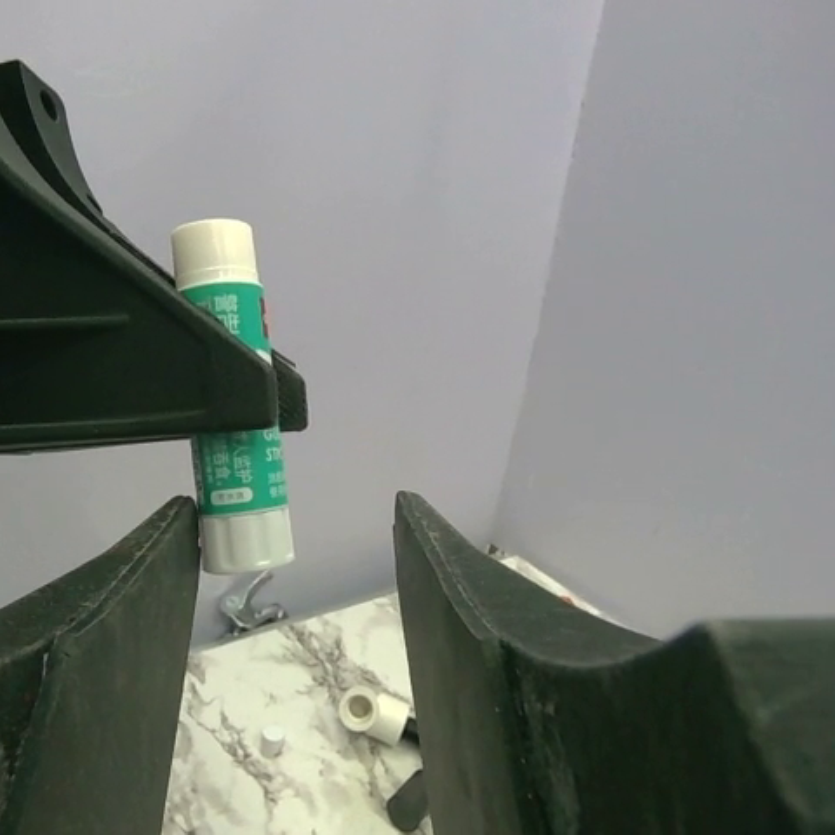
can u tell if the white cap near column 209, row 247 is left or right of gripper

left

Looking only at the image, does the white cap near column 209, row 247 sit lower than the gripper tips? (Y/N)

N

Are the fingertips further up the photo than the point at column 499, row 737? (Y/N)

Y

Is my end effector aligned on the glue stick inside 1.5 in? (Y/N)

Y

